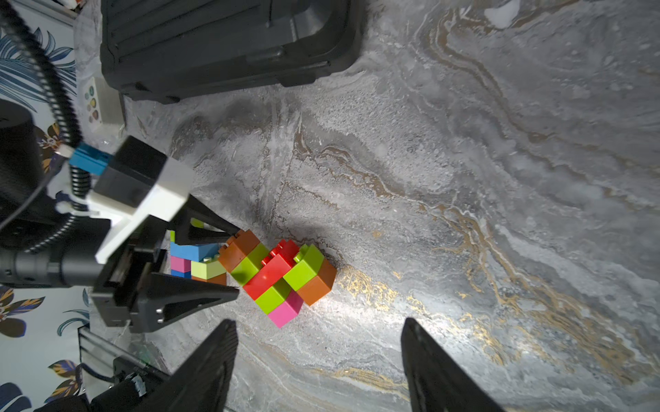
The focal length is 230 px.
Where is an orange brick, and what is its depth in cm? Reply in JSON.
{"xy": [317, 288], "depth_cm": 21.8}
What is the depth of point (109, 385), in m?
0.504
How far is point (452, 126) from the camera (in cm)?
19.1
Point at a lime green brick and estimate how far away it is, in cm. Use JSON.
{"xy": [248, 268], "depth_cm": 23.4}
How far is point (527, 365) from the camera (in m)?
0.173
